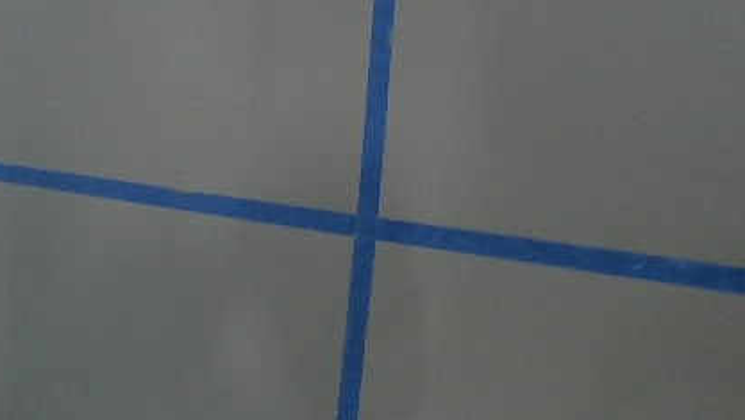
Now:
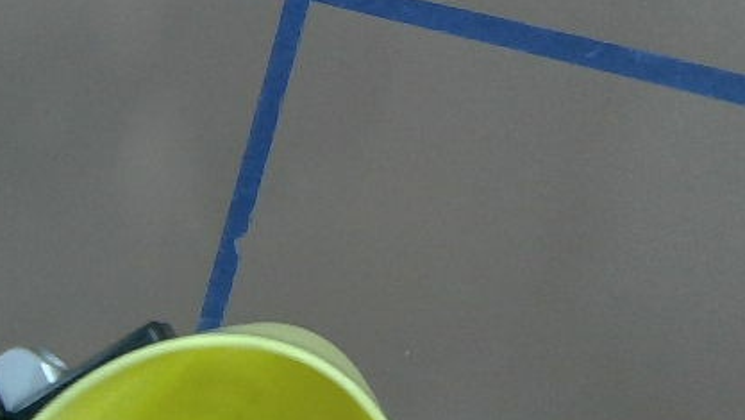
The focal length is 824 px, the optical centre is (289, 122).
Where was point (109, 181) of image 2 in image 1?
[227, 417]
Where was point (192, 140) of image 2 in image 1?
[292, 374]
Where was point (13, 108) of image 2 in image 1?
[138, 357]
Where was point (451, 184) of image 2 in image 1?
[529, 399]
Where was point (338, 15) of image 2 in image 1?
[402, 251]
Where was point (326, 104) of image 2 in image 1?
[404, 332]
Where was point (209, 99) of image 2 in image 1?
[303, 336]
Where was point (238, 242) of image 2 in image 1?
out of view
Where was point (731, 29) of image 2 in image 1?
out of view
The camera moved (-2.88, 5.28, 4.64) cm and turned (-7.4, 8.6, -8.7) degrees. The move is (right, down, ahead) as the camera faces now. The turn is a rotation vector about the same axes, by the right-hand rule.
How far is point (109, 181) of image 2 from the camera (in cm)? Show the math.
Same point in image 1: (227, 417)
Lens distortion: small
Without the rotation = (227, 417) rotated by (7.4, -8.6, 8.7) degrees = (69, 286)
Disparity in y = 286 - 181 = 105 px
Pixels from centre = 286 - 122 = 164 px
Depth = (focal length · move down - pixels from centre · move ahead) / disparity = (824 · 5.28 - 164 · 4.64) / 105 = (4350.72 - 760.96) / 105 = 3589.76 / 105 = 34.2 cm
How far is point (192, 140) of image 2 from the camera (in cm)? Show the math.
Same point in image 1: (292, 374)
Lens distortion: small
Without the rotation = (292, 374) rotated by (7.4, -8.6, 8.7) degrees = (140, 253)
Disparity in y = 253 - 140 = 113 px
Pixels from centre = 253 - 122 = 131 px
Depth = (focal length · move down - pixels from centre · move ahead) / disparity = (824 · 5.28 - 131 · 4.64) / 113 = (4350.72 - 607.84) / 113 = 3742.88 / 113 = 33.1 cm
